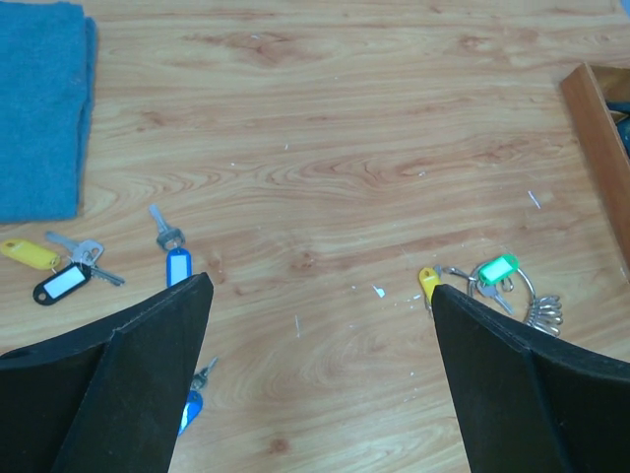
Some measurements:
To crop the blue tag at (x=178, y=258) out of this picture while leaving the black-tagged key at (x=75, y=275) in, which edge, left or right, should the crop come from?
right

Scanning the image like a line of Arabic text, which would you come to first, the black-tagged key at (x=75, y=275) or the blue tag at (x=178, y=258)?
the blue tag

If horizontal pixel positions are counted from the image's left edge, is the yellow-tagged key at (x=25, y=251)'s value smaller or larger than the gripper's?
smaller

